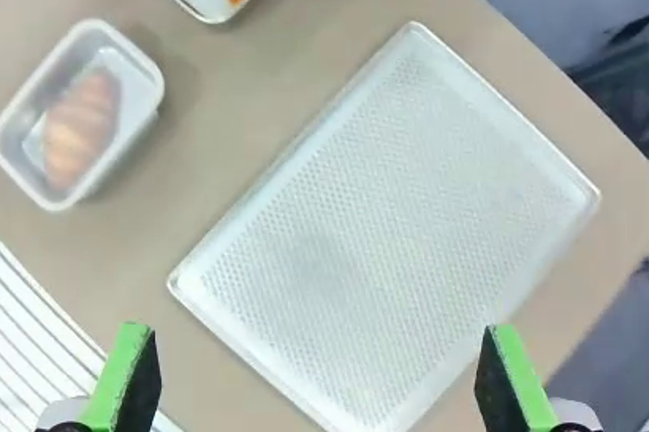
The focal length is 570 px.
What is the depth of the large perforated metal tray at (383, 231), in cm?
63.6
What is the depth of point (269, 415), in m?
0.596
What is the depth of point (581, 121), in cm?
63.3
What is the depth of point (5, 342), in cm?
72.6
